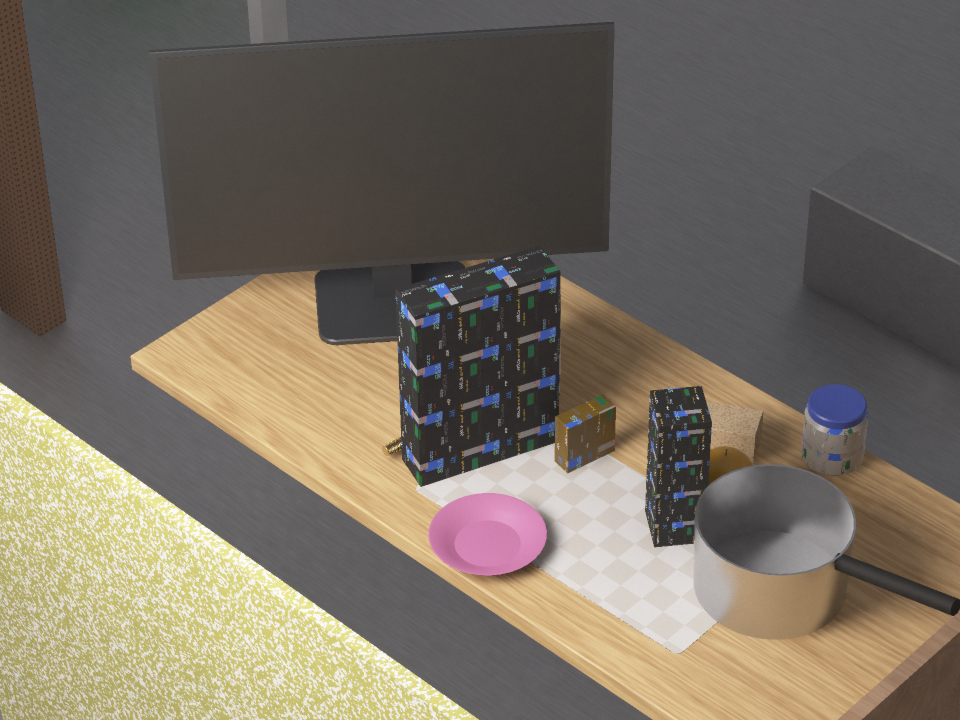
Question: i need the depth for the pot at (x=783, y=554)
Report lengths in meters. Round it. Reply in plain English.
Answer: From where the picture was taken, the pot at (x=783, y=554) is about 3.5 m away.

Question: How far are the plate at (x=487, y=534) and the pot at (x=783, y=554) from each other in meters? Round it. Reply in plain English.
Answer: A string stretched from the plate at (x=487, y=534) to the pot at (x=783, y=554) would measure 0.4 m.

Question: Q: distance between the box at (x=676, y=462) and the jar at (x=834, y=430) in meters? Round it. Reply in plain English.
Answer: The estimated distance from the jar at (x=834, y=430) to the box at (x=676, y=462) is 0.3 m.

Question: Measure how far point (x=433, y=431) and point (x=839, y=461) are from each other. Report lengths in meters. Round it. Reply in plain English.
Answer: As the crow flies, point (x=433, y=431) to point (x=839, y=461) is 0.5 m.

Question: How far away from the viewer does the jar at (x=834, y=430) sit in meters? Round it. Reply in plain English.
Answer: From where the picture was taken, the jar at (x=834, y=430) is about 3.5 m away.

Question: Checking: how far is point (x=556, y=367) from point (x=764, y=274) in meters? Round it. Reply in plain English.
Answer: Point (x=556, y=367) and point (x=764, y=274) sit about 1.8 m from each other.

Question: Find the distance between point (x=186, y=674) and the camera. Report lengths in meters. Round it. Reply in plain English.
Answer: Looking through the camera, point (x=186, y=674) is about 3.4 m away.

